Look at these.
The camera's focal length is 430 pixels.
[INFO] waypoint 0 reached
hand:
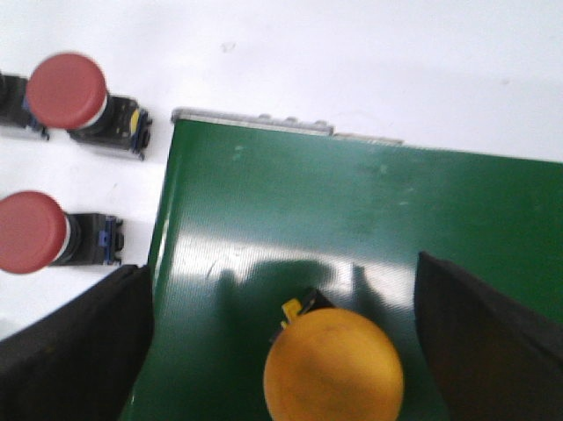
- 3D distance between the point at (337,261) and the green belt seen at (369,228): 21 millimeters
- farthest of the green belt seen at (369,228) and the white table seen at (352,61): the white table
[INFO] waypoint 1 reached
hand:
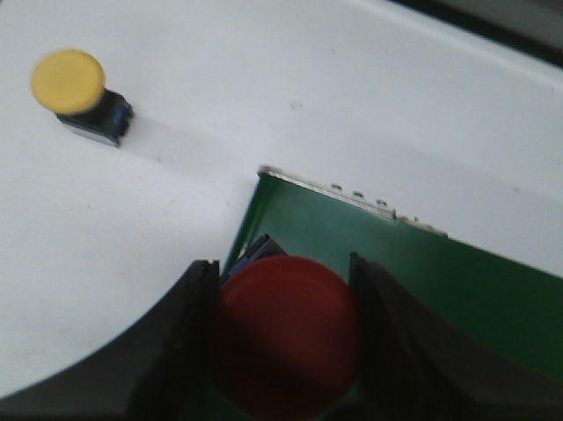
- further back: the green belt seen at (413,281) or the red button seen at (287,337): the green belt
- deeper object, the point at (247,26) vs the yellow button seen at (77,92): the point at (247,26)
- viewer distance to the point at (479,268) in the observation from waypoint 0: 192 millimeters
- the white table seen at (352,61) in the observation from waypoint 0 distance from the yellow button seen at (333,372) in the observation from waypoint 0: 215 millimeters
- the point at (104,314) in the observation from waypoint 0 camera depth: 85 millimeters
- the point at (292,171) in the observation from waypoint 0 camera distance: 203 millimeters
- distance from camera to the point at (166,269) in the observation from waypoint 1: 291 millimeters
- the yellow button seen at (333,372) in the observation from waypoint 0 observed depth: 126 millimeters
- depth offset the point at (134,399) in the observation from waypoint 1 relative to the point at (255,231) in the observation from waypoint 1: -175 millimeters
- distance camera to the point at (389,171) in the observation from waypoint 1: 320 millimeters
